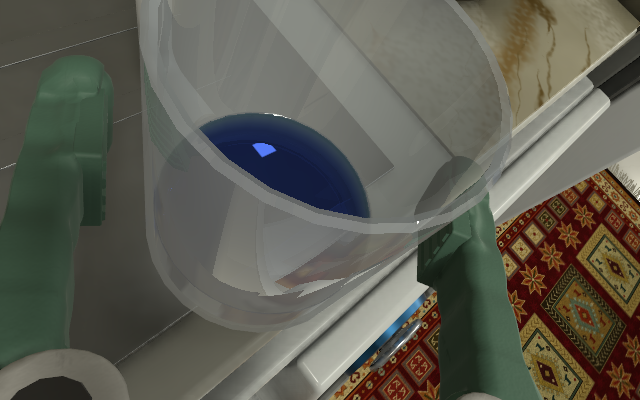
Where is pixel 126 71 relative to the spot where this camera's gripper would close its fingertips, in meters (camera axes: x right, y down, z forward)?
(-0.080, -0.044, 0.062)

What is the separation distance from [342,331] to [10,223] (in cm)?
18.4

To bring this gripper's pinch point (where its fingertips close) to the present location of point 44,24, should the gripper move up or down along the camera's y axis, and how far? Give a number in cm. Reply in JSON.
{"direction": "up", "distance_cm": 6.5}

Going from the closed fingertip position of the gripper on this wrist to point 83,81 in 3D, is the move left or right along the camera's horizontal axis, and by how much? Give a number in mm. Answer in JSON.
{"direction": "left", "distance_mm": 47}

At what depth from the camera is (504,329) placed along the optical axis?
0.09 metres

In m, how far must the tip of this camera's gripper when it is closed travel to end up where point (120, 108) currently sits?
0.10

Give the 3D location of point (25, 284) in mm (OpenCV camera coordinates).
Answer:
(-45, 13, 63)

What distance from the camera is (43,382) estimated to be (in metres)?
0.05

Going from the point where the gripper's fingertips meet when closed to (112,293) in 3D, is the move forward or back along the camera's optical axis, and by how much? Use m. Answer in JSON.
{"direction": "forward", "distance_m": 0.021}

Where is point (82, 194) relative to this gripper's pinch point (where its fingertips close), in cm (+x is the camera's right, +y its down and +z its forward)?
(-4.1, 1.5, -4.2)

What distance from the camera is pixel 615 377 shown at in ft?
4.33

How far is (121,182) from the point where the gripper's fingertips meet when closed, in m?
0.08

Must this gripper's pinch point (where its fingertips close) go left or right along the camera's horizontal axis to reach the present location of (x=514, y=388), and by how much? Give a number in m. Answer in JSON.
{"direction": "right", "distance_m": 0.048}

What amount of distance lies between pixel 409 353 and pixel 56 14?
1.13 m

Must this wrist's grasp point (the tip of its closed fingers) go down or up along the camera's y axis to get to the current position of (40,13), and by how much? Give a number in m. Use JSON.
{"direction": "up", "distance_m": 0.071}

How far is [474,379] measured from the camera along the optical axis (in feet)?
0.26

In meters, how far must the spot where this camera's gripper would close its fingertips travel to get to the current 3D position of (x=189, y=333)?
0.08

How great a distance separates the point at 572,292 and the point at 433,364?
0.62m

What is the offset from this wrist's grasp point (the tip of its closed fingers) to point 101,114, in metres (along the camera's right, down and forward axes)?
(-0.041, -0.004, -0.035)

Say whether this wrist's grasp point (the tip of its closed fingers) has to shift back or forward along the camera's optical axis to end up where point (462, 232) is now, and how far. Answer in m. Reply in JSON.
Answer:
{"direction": "back", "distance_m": 0.024}
